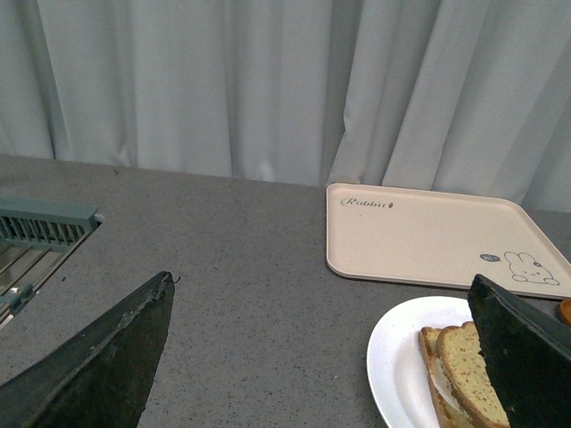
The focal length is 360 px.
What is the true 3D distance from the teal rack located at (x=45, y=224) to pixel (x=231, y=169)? 352mm.
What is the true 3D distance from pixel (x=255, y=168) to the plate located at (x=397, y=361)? 470mm.
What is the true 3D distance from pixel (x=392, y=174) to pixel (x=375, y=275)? 261mm.
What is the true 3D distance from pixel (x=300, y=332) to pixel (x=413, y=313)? 136mm.
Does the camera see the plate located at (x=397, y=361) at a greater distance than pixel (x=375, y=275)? No.
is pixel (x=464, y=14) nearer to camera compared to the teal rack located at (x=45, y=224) Yes.
